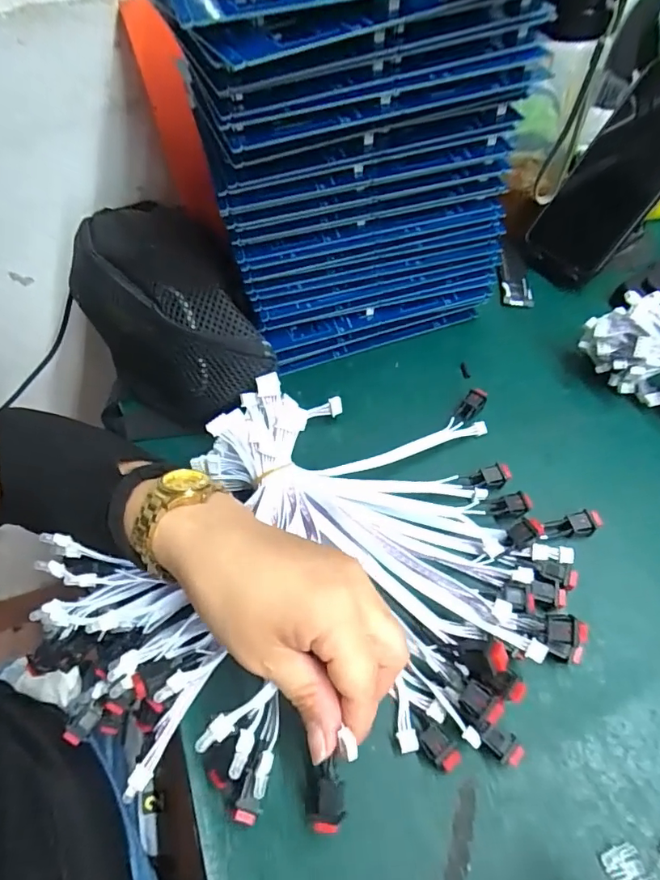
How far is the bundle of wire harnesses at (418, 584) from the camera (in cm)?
27.5
